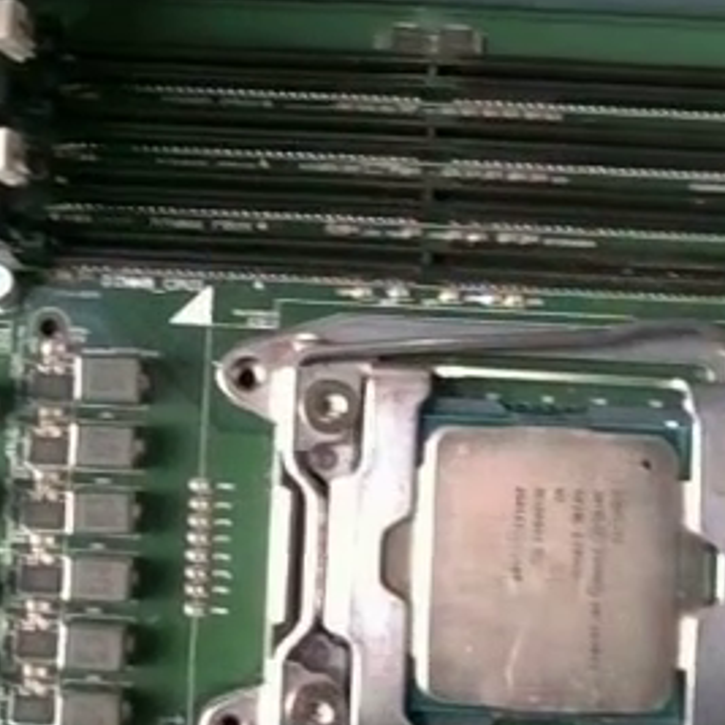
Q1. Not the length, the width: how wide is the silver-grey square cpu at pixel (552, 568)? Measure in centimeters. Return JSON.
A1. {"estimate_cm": 4.5}

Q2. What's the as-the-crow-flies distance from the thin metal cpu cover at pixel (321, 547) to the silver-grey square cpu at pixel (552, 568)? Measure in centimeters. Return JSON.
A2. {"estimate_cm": 3.5}

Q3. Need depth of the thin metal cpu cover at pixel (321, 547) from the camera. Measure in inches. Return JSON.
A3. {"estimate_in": 6.5}

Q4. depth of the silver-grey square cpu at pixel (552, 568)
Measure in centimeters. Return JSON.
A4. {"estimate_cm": 16.2}

